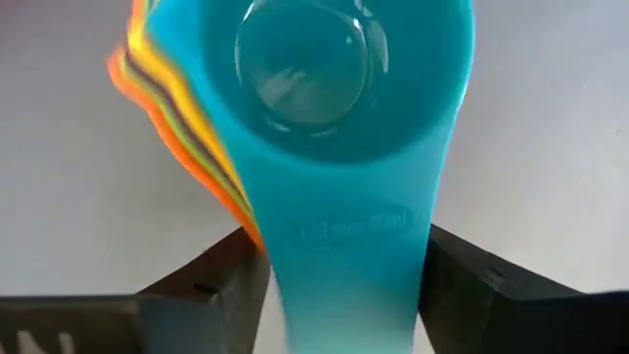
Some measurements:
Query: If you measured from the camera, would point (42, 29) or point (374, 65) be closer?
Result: Point (374, 65).
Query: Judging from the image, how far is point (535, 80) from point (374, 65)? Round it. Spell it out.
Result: Eleven centimetres.
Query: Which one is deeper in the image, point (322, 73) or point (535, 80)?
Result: Point (535, 80).
